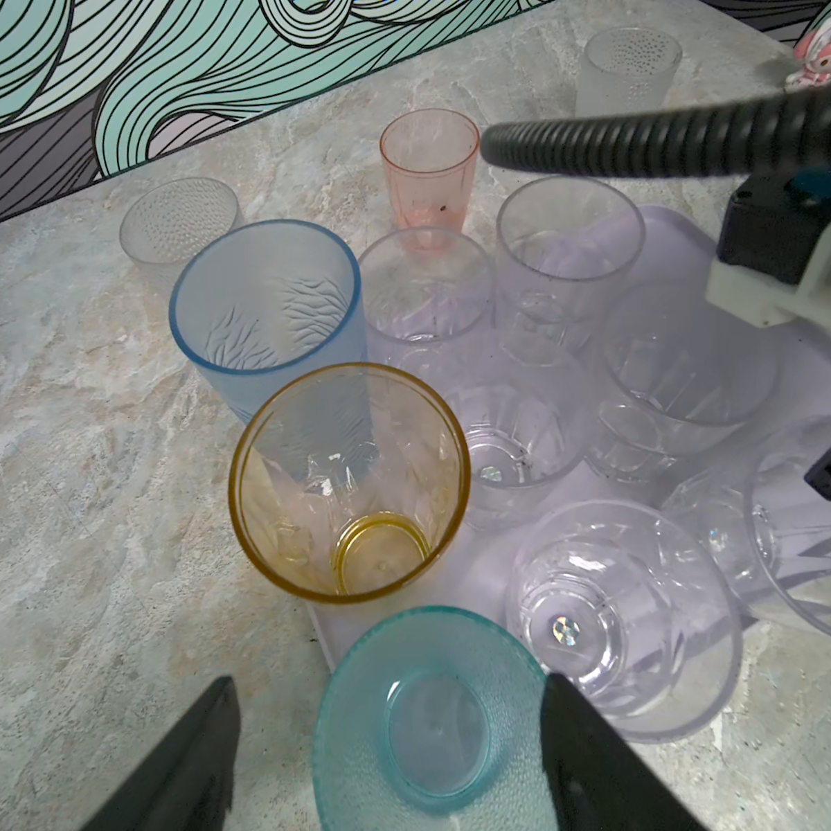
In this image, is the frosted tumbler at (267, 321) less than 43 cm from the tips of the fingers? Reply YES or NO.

YES

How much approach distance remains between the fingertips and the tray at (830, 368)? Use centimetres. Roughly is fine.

23 cm

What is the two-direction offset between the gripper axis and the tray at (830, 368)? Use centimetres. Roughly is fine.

30 cm to the right, 2 cm down

